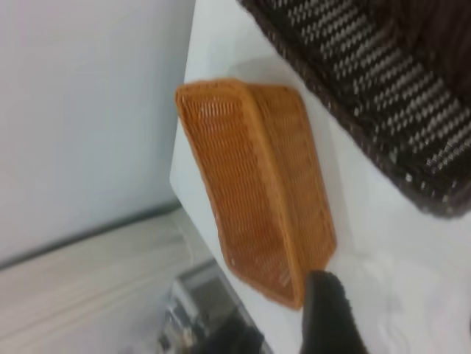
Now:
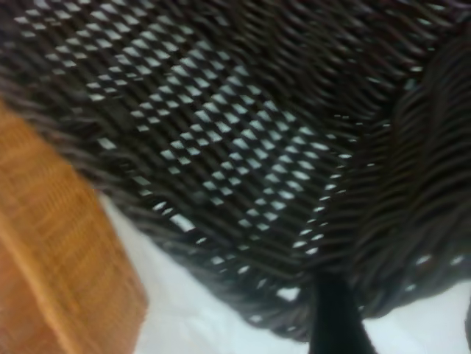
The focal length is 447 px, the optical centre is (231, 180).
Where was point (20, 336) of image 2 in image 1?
[242, 254]
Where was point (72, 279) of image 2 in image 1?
[296, 207]
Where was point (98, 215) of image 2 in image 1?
[316, 172]
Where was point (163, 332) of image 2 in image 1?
[343, 274]
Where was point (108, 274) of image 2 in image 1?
[315, 214]
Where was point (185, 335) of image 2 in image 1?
[361, 278]
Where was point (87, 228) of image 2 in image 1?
[308, 178]
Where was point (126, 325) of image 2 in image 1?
[320, 255]
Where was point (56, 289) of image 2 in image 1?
[287, 208]
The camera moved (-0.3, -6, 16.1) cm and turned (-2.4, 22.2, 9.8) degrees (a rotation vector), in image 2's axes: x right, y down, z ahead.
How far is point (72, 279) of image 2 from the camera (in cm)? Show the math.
Same point in image 1: (296, 207)
Lens distortion: small
Without the rotation = (296, 207) rotated by (2.4, -22.2, -9.8) degrees = (123, 192)
Parallax in y = 192 − 279 = -87 px
Pixels from centre = 192 − 180 = 12 px
Depth = (focal length × move down − pixels from centre × move ahead) / parallax = (447 × (-6) − 12 × 16.1) / (-87) = (-2682 − 193.2) / (-87) = -2875.2 / (-87) = 33.0 cm
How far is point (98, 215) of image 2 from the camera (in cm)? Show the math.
Same point in image 1: (316, 172)
Lens distortion: small
Without the rotation = (316, 172) rotated by (2.4, -22.2, -9.8) degrees = (137, 154)
Parallax in y = 154 − 215 = -61 px
Pixels from centre = 154 − 180 = -26 px
Depth = (focal length × move down − pixels from centre × move ahead) / parallax = (447 × (-6) − (-26) × 16.1) / (-61) = (-2682 − (-418.6)) / (-61) = -2263.4 / (-61) = 37.1 cm
